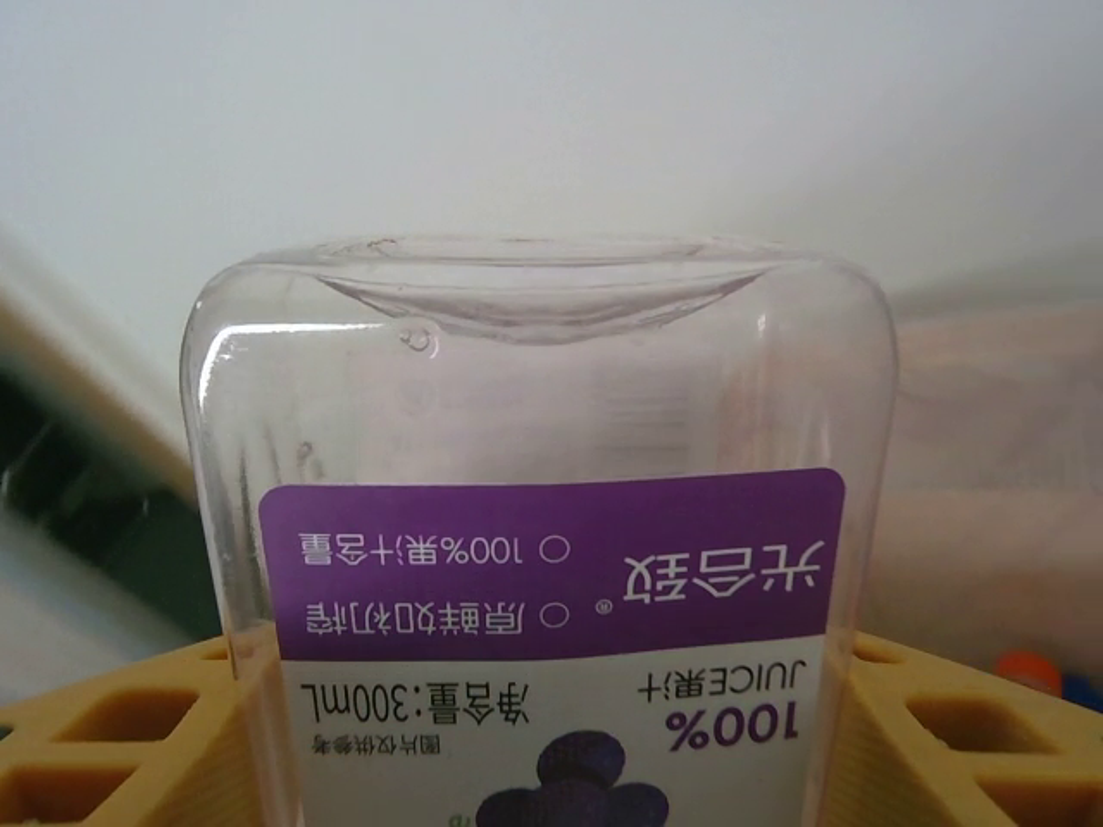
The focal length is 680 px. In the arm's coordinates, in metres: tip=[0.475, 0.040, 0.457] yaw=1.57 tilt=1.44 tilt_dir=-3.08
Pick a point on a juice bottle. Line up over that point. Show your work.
Juice bottle: at (552, 519)
Where the gripper would land: (552, 654)
Offset right in the image ≈ 0.018 m
Offset up in the image ≈ -0.012 m (measured in the arm's xy plane; from this camera angle, the point appears above the landing spot)
Image right, in the arm's axes = (cos(yaw), sin(yaw)) = (cos(1.57), sin(1.57)) = (0.001, 1.000)
Image up, in the arm's axes = (-sin(yaw), cos(yaw)) = (-1.000, 0.001)
Move = offset right × image right + offset up × image up = 0.018 × (0.001, 1.000) + (-0.012) × (-1.000, 0.001) = (0.012, 0.018) m
Target = tip + move = (0.475, 0.040) + (0.012, 0.018) = (0.487, 0.058) m
Distance to move = √(0.012² + 0.018²) = 0.022 m
Lined up to begin with (within 0.02 m)? 0.022 ≥ 0.02, so no
